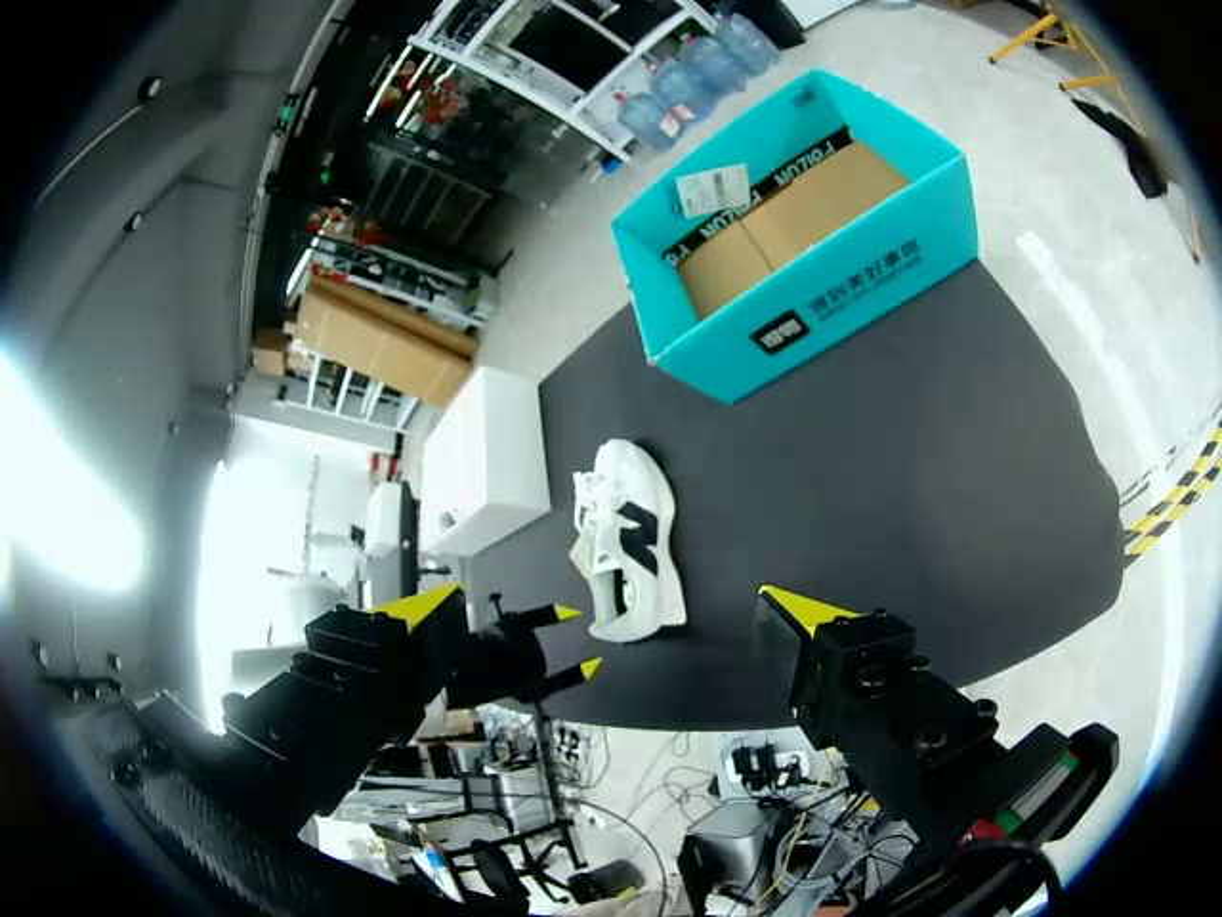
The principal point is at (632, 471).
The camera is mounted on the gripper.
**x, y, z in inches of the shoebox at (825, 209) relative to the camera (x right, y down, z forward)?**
(11.6, -13.2, 17.0)

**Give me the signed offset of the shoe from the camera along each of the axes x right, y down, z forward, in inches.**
(0.4, 2.4, 20.9)

